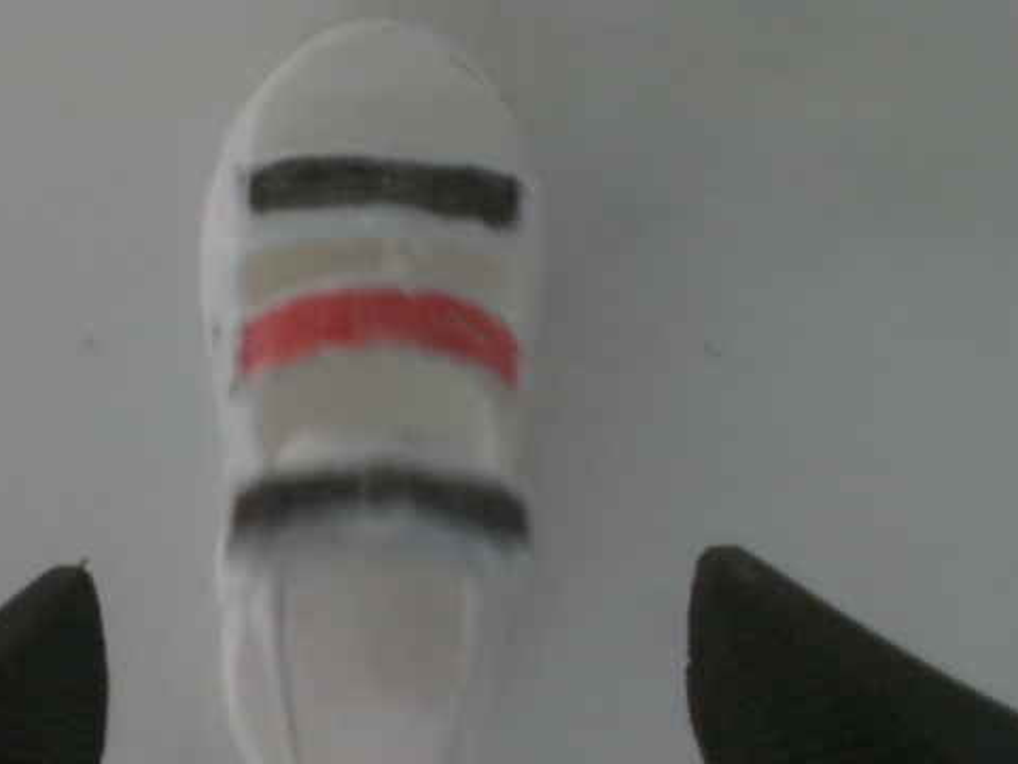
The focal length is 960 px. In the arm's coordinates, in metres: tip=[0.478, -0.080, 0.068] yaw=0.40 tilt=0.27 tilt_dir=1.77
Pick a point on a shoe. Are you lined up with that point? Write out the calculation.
Shoe: pixel (370, 363)
Where the gripper would land: (387, 545)
Gap right in the image ≈ -0.002 m
Gap up in the image ≈ 0.029 m
Image right, in the arm's axes = (cos(yaw), sin(yaw)) = (cos(0.40), sin(0.40)) = (0.921, 0.389)
Image up, in the arm's axes = (-sin(yaw), cos(yaw)) = (-0.389, 0.921)
Move = gap right * image right + gap up * image up = -0.002 * (0.921, 0.389) + 0.029 * (-0.389, 0.921) = (-0.013, 0.026) m
Target = tip + move = (0.478, -0.080) + (-0.013, 0.026) = (0.465, -0.054) m
Length of the move = sqrt((-0.013)^2 + 0.026^2) = 0.029 m
Lined up (within 0.02 m)? 0.029 >= 0.02, so no
